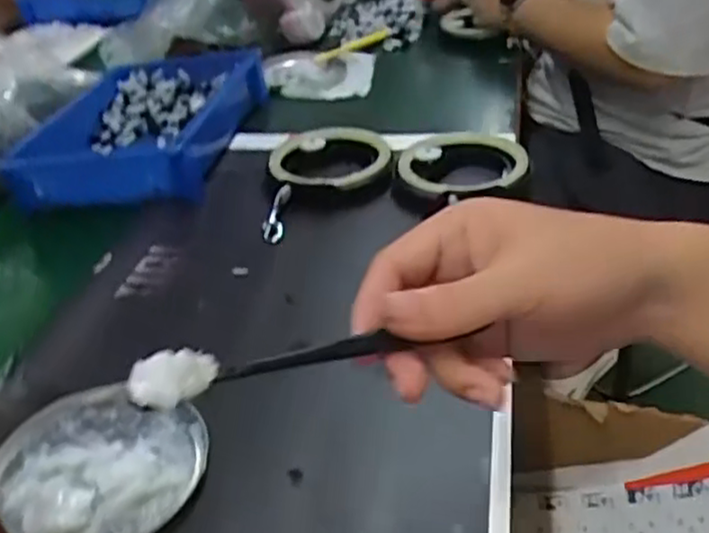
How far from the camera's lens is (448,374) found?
31.1 cm

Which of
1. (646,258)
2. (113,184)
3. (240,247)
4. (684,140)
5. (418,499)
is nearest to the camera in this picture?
(646,258)

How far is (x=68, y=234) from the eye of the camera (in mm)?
800

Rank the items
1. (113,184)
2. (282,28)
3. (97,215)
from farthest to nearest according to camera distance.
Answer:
(282,28), (97,215), (113,184)

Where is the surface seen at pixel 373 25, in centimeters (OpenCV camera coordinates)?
(3.0, -37.3, 111.6)

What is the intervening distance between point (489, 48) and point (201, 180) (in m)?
0.568

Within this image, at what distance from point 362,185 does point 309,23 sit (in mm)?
451

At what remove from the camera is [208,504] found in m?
0.418

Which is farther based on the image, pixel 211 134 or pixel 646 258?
pixel 211 134

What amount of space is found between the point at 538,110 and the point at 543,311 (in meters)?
0.870

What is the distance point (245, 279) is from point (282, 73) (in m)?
0.462

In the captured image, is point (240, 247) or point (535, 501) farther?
point (535, 501)

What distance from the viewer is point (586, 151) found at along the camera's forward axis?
1.017 meters

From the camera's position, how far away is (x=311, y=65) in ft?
3.208

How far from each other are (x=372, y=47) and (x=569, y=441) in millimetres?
647

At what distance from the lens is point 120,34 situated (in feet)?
3.313

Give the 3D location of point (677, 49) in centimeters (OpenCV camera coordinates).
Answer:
(37.9, -25.5, 84.5)

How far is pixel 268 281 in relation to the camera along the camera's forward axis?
61.2 centimetres

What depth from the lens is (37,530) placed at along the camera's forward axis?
1.292 feet

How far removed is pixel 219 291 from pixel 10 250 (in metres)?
0.354

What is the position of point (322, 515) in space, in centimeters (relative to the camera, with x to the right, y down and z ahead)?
(-1.8, 14.3, 41.3)

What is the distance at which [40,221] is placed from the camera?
2.595ft

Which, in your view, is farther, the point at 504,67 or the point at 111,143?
the point at 504,67
